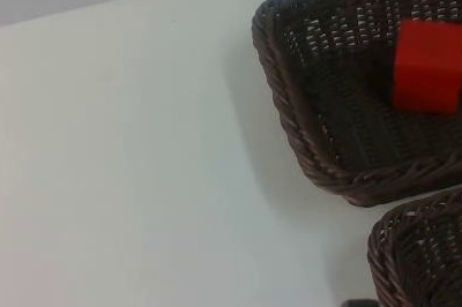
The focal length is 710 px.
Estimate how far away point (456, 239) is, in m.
0.465
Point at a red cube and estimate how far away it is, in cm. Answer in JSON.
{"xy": [429, 66], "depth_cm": 50.8}
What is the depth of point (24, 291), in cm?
47.9
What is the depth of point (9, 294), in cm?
47.7
